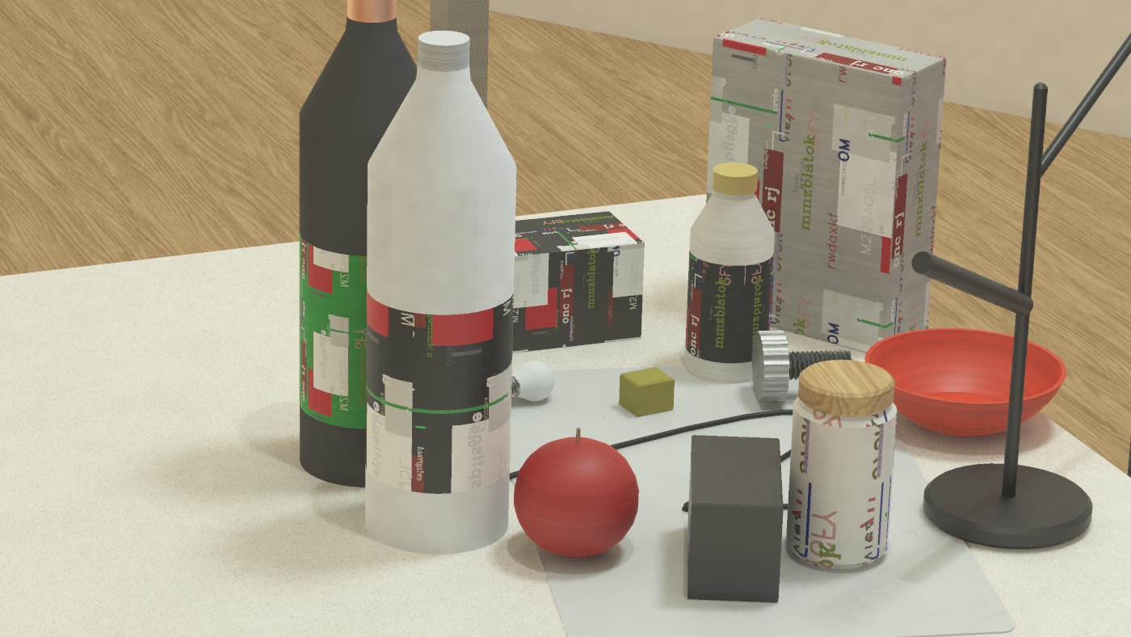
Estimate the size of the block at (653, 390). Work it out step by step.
Real span ≈ 3.7 cm
Edge pixels: (619, 397), (674, 386)
Apparent span = √((674 − 619)² + (397 − 386)²) = 56 px
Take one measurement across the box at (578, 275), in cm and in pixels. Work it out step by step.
Real span ≈ 9.6 cm
Edge pixels: (577, 345), (580, 214)
Apparent span = √((580 − 577)² + (345 − 214)²) = 131 px
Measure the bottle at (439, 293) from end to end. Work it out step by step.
Real span ≈ 31.7 cm
Edge pixels: (437, 554), (443, 31)
Apparent span = √((443 − 437)² + (554 − 31)²) = 523 px
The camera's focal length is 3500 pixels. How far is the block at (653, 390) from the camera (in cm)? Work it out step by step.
Distance = focal length × real span / apparent span = 3500 × 3.7 / 56 = 231.2 cm
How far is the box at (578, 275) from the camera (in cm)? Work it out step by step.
Distance = focal length × real span / apparent span = 3500 × 9.6 / 131 = 256.5 cm
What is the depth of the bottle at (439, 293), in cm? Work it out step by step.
Distance = focal length × real span / apparent span = 3500 × 31.7 / 523 = 212.1 cm
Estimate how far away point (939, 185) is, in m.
5.329
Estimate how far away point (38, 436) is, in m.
2.263
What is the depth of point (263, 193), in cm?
521.2
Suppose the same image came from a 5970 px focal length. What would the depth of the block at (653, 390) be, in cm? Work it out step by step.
Distance = focal length × real span / apparent span = 5970 × 3.7 / 56 = 394.4 cm
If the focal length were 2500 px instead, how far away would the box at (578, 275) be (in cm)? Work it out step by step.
Distance = focal length × real span / apparent span = 2500 × 9.6 / 131 = 183.2 cm
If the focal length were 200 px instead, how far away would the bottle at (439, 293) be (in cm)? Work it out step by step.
Distance = focal length × real span / apparent span = 200 × 31.7 / 523 = 12.1 cm
